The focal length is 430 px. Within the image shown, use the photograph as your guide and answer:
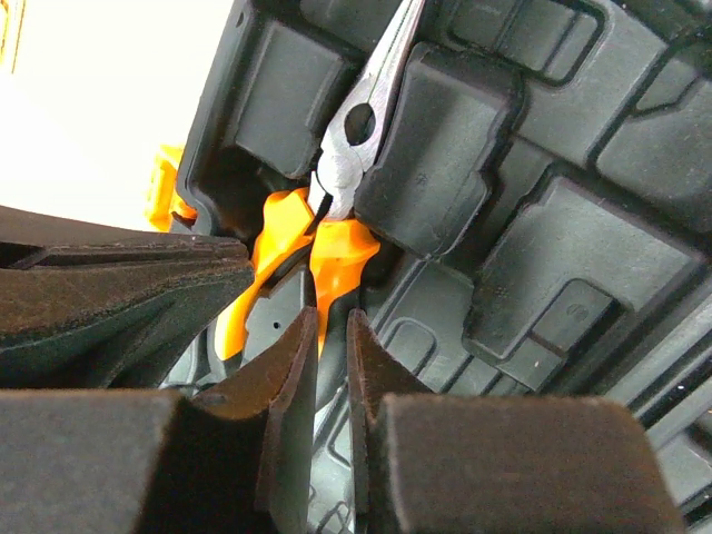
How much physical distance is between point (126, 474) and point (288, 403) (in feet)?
0.150

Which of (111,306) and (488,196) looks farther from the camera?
(488,196)

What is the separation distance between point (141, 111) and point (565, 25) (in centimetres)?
16.2

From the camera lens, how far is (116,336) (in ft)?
0.363

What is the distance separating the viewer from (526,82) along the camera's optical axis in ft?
0.384

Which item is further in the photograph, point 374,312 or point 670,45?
point 374,312

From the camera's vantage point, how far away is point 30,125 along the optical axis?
21.3cm

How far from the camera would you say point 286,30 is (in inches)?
4.72

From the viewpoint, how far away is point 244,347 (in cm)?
17.6

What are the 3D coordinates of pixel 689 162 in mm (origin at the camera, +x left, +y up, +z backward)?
(-86, 26, -110)

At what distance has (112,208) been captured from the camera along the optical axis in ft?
0.685

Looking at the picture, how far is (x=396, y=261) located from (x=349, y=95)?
0.056 m

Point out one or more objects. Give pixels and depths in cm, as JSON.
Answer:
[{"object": "black tool case", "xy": [557, 245], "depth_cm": 11.1}]

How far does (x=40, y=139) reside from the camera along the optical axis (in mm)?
214

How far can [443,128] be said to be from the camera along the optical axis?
112 mm

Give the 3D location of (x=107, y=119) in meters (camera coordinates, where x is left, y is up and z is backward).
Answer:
(0.110, 0.065, -0.192)

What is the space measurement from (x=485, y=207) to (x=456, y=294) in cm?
3.2

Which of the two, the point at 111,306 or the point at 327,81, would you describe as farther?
the point at 327,81
